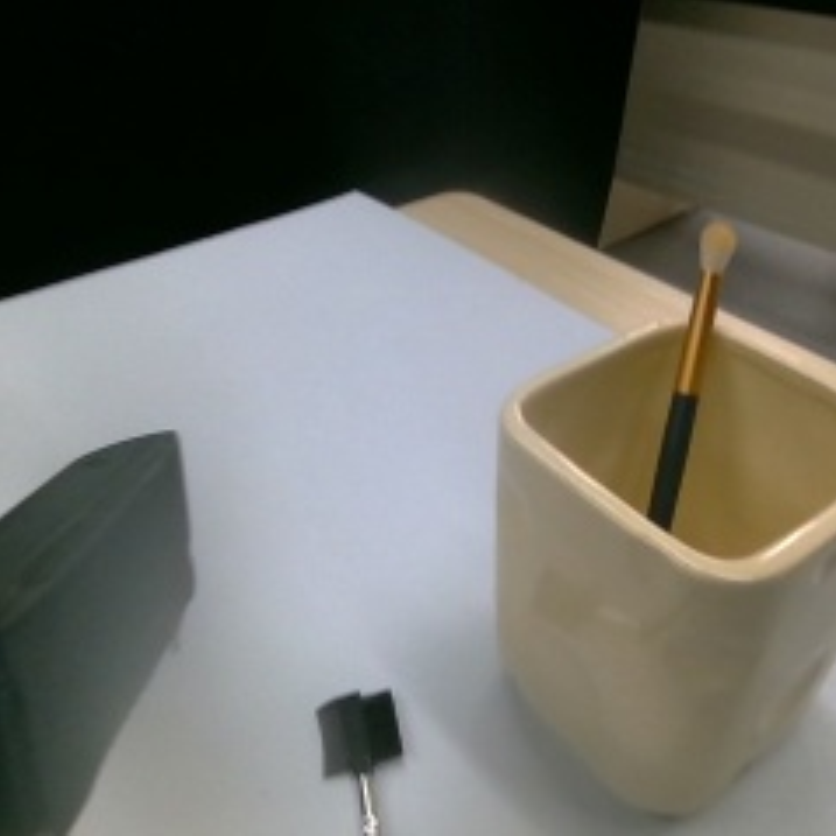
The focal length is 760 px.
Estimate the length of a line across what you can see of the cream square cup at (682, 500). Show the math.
Actual span ≈ 13.4 cm
Opposite edges: (607, 785), (726, 335)
Span in pixels = sqrt((726 - 607)^2 + (785 - 335)^2) = 465 px
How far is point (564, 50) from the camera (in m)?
1.164
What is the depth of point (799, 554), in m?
0.154
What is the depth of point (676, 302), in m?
0.491
